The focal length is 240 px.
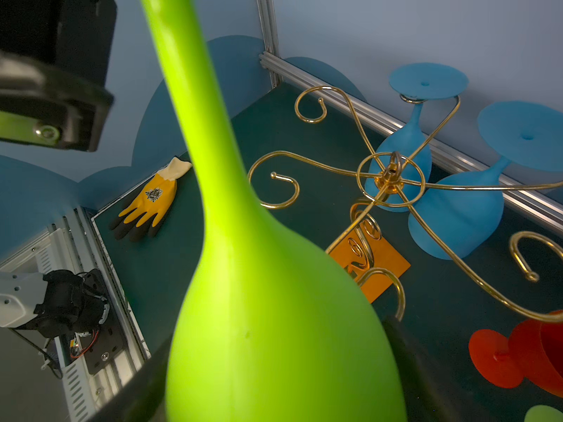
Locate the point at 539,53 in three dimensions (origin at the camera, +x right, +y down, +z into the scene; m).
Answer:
(0.386, -0.218, 0.339)

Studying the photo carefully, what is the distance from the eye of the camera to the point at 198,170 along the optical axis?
0.060m

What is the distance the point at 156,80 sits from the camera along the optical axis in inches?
24.86

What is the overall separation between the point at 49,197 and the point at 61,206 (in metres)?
0.039

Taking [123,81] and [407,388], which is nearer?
[407,388]

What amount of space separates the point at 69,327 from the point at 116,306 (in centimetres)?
8.6

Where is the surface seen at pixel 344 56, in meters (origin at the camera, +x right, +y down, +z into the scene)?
(0.166, -0.380, 0.602)

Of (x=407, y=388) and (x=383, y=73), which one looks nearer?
(x=407, y=388)

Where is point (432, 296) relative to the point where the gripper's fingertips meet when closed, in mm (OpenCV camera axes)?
(283, 104, 356)

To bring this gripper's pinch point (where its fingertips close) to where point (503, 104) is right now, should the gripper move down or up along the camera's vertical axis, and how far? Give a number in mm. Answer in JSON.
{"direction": "up", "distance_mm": 137}

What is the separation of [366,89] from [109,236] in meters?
0.766

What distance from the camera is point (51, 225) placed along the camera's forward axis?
2.199ft

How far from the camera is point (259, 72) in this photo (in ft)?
2.715

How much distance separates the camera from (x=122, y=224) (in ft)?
1.910

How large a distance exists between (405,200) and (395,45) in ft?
1.476

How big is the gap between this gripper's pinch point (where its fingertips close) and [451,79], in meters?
0.297

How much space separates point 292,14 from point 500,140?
668mm

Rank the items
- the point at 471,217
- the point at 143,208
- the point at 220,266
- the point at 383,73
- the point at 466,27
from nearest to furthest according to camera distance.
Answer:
the point at 220,266
the point at 471,217
the point at 466,27
the point at 383,73
the point at 143,208

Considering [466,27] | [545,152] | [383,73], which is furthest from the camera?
[383,73]

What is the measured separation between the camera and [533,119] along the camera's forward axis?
0.202 m

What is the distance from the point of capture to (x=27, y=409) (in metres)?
0.467

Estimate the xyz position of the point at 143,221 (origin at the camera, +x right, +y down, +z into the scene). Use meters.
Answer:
(-0.347, 0.021, 0.595)

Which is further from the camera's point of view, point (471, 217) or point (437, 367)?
point (471, 217)

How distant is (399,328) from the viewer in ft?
0.301

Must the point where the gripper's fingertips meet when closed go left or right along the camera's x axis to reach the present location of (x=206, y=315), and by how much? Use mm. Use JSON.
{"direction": "left", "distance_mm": 21}

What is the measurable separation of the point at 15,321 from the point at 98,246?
0.829ft

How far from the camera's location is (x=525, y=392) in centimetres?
37.6
